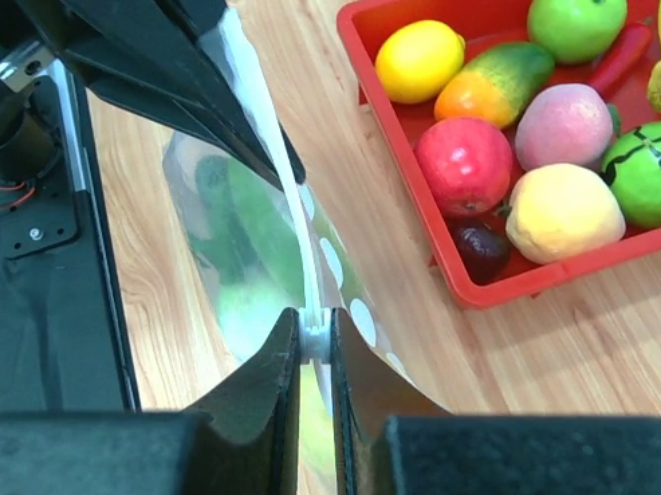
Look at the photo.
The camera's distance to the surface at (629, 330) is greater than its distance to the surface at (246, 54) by 26.7 cm.
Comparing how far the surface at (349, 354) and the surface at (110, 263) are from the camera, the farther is the surface at (110, 263).
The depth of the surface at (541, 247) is 38.1 cm.
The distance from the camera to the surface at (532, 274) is 35.3 cm.
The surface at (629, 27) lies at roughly 48.2 cm from the camera.
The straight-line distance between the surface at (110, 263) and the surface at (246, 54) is 36.8 cm.
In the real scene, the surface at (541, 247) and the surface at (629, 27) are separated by 25.8 cm, point to point.
